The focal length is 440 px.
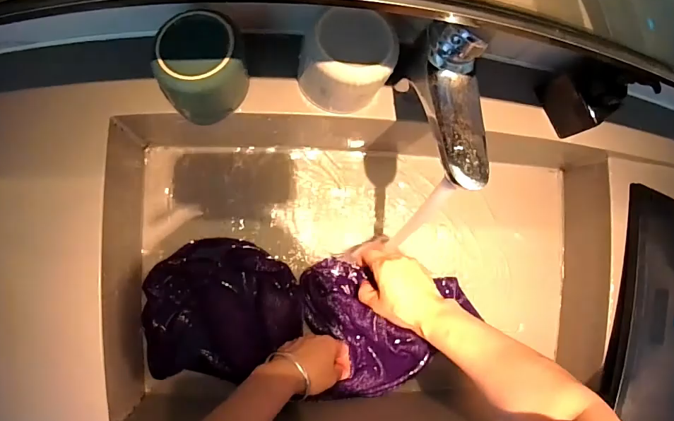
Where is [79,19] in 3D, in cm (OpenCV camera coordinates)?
(-24.1, -18.8, 33.4)

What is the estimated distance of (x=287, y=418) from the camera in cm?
44.8

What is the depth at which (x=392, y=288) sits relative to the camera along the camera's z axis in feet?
1.575

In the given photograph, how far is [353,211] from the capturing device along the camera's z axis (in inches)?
21.84

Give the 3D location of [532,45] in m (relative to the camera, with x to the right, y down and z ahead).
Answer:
(0.231, -0.192, 0.444)

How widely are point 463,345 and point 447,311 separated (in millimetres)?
47

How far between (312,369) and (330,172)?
24.6cm

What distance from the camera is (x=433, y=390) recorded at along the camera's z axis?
0.536 meters

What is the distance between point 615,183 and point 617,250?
0.090 m

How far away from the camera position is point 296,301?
0.526m

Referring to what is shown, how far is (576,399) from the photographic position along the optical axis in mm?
312

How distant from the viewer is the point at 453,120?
32.8cm

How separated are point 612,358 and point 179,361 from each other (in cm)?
56.0

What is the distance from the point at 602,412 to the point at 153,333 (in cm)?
49.4

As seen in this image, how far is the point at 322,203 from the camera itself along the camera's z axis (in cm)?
54.6

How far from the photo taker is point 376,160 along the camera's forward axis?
1.850 ft

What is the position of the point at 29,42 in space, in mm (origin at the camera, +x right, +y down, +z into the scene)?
(-308, -180, 339)
